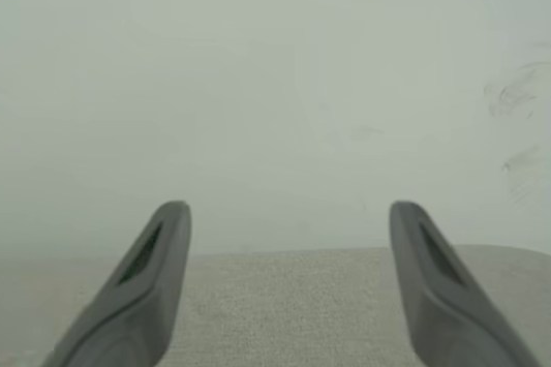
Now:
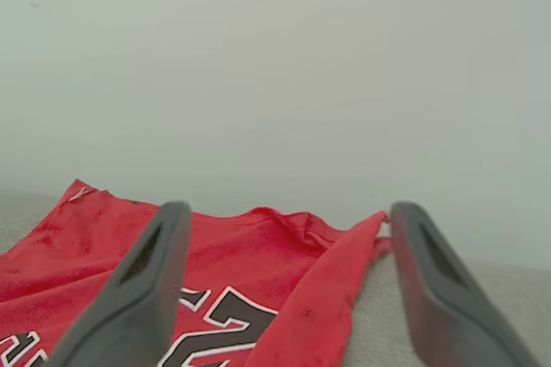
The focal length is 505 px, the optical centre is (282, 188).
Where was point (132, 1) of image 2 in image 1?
out of view
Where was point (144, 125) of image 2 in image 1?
out of view
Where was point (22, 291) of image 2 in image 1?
out of view
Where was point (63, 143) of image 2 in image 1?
out of view
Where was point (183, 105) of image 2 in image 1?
out of view
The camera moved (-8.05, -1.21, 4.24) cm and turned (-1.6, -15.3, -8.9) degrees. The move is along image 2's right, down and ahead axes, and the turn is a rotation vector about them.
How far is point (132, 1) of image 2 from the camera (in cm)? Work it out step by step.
Match in image 1: out of view, so can't triangulate
Estimated depth ≈ 56.6 cm
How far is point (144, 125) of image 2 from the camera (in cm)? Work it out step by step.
Match in image 1: out of view, so can't triangulate
Estimated depth ≈ 62.2 cm
